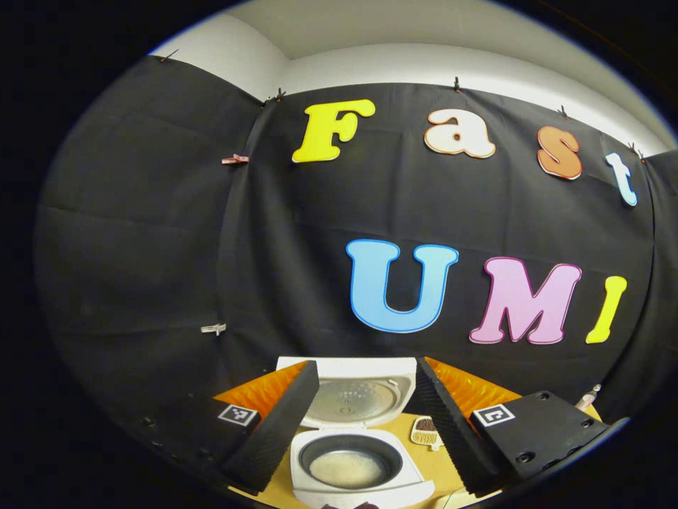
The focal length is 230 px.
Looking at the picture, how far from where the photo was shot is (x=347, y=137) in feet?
2.28

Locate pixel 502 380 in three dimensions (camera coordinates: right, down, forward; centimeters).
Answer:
(50.8, 46.2, 46.8)

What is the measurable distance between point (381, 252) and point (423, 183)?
270mm

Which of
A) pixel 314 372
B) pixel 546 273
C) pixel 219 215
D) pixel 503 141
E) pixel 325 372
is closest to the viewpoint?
pixel 314 372

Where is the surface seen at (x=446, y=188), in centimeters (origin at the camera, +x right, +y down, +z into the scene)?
(30.9, -22.3, 58.0)

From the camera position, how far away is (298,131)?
0.79 meters

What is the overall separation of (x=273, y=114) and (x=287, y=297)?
93.3cm

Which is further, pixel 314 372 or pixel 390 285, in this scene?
pixel 390 285

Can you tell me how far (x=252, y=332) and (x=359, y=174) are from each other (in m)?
0.74

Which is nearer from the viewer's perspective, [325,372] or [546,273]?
[325,372]

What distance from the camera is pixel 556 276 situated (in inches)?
16.77

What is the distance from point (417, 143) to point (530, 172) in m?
0.39

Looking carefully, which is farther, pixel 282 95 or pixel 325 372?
pixel 282 95

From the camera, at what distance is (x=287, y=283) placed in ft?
2.43

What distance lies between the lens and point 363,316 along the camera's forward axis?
65.7cm

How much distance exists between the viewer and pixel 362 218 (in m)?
0.68

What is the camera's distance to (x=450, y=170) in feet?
1.88

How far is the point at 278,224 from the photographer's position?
76.1 cm

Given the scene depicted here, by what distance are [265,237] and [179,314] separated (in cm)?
45.0

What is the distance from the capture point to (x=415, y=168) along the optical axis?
61.7 centimetres

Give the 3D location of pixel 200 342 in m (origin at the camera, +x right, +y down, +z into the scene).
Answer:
(-0.535, 0.366, 0.675)

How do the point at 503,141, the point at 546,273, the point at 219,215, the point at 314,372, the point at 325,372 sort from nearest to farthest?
the point at 314,372 < the point at 325,372 < the point at 546,273 < the point at 503,141 < the point at 219,215

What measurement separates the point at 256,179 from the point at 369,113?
1.685 feet
